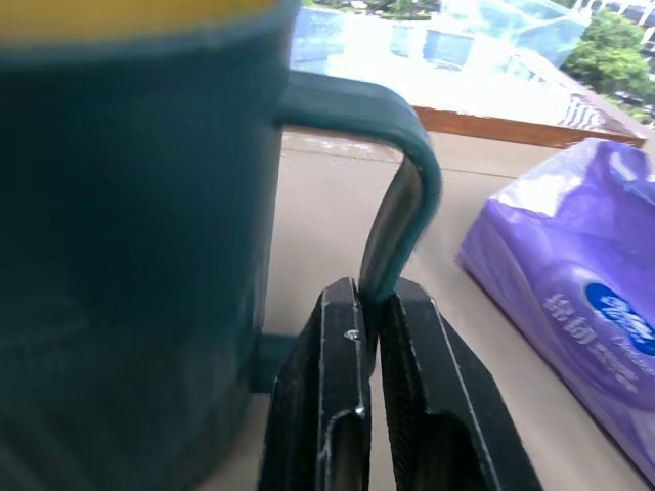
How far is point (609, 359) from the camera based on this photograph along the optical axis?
0.439ft

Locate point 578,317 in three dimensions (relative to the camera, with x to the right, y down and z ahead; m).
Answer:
(0.092, 0.026, 0.143)

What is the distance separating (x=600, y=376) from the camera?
13.6cm

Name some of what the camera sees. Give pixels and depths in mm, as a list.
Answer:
- purple packet (573, 306): 145 mm

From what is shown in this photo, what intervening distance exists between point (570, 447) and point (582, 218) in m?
0.095

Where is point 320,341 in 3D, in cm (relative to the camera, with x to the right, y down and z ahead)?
(0.0, 1.6, 6.7)

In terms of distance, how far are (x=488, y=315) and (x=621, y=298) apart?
4.8 centimetres

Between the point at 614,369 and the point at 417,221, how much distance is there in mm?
111

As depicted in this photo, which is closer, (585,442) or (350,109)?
(350,109)

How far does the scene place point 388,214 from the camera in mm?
75

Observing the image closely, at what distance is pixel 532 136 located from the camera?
315 millimetres

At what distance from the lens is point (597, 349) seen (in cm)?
13.7

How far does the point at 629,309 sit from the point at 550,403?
43 millimetres

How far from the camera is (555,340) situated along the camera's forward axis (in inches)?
5.92

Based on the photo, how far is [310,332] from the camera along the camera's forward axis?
7.0 cm

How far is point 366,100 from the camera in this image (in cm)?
6.8

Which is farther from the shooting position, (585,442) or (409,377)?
(585,442)
